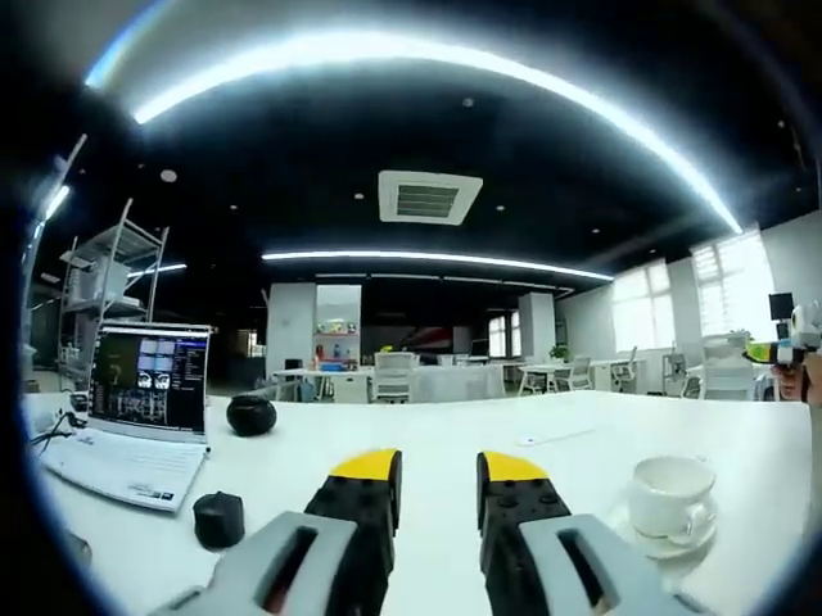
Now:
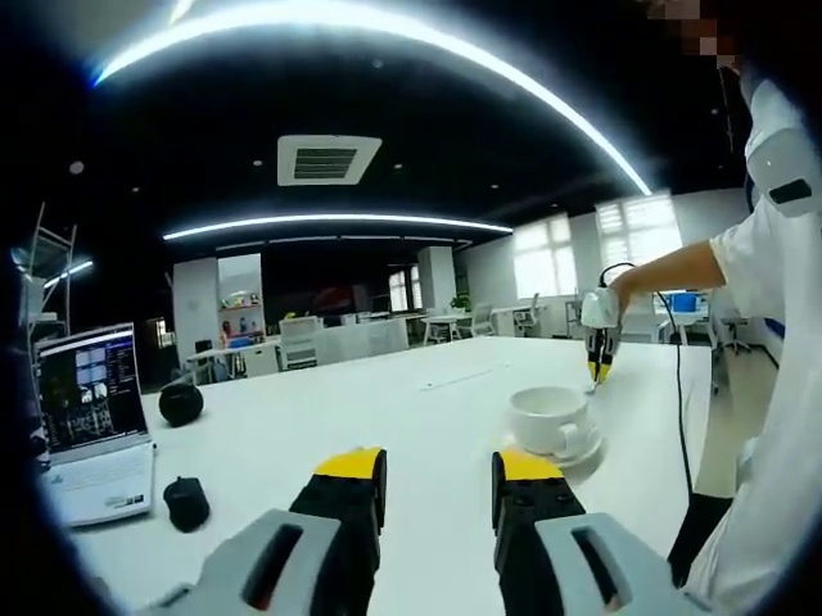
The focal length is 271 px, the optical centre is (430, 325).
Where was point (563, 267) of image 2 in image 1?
[661, 318]
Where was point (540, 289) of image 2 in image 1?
[638, 341]
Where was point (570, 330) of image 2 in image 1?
[666, 386]
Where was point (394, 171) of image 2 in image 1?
[497, 213]
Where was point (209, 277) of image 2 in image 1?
[307, 301]
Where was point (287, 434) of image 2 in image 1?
hidden
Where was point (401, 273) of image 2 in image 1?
[501, 319]
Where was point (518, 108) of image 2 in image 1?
[612, 147]
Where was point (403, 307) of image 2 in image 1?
[502, 353]
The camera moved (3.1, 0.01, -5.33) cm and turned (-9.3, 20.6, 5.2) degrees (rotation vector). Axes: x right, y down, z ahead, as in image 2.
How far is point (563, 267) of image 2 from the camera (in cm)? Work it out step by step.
Match in image 1: (661, 318)
Lens distortion: too large to triangulate
Depth by eye ≈ 452.2 cm
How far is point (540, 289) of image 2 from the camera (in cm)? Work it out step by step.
Match in image 1: (638, 341)
Lens distortion: too large to triangulate
Depth by eye ≈ 501.4 cm
